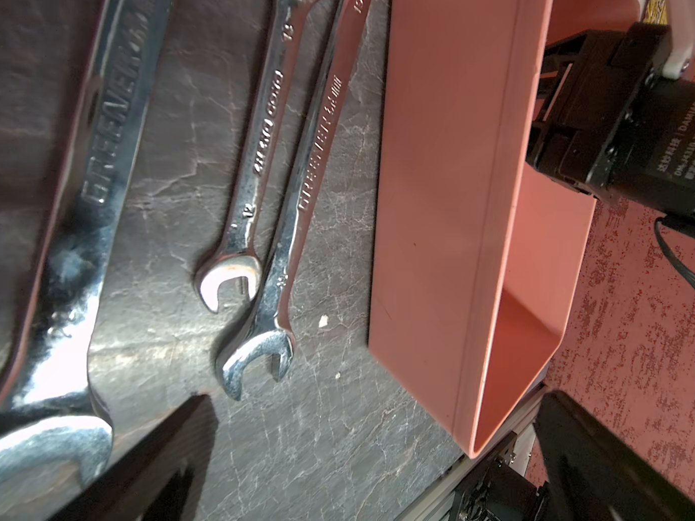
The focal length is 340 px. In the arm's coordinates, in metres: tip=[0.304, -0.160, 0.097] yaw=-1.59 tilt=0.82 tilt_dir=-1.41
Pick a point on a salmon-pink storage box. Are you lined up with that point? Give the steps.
Salmon-pink storage box: pixel (482, 231)
Going straight down, the gripper lands at: (237, 292)
Error right in the picture ≈ 0.076 m
Error up in the picture ≈ 0.025 m
Picture right, in the arm's axes = (cos(yaw), sin(yaw)) = (cos(-1.59), sin(-1.59)) = (-0.019, -1.000)
Picture up, in the arm's axes = (-sin(yaw), cos(yaw)) = (1.000, -0.019)
Move = error right × picture right + error up × picture up = 0.076 × (-0.019, -1.000) + 0.025 × (1.000, -0.019) = (0.024, -0.076) m
Goal = tip + move = (0.304, -0.160) + (0.024, -0.076) = (0.328, -0.236) m
Length of the move = √(0.024² + (-0.076)²) = 0.080 m
Lined up (within 0.02 m)? 0.080 ≥ 0.02, so no
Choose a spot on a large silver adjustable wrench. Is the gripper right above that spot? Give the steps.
Large silver adjustable wrench: pixel (40, 419)
Going straight down, the gripper lands at: (237, 292)
Error right in the picture ≈ -0.068 m
Error up in the picture ≈ -0.014 m
Picture right, in the arm's axes = (cos(yaw), sin(yaw)) = (cos(-1.59), sin(-1.59)) = (-0.019, -1.000)
Picture up, in the arm's axes = (-sin(yaw), cos(yaw)) = (1.000, -0.019)
Move = error right × picture right + error up × picture up = -0.068 × (-0.019, -1.000) + (-0.014) × (1.000, -0.019) = (-0.013, 0.068) m
Goal = tip + move = (0.304, -0.160) + (-0.013, 0.068) = (0.291, -0.092) m
Length of the move = √((-0.013)² + 0.068²) = 0.069 m
Lined up (within 0.02 m)? 0.069 ≥ 0.02, so no
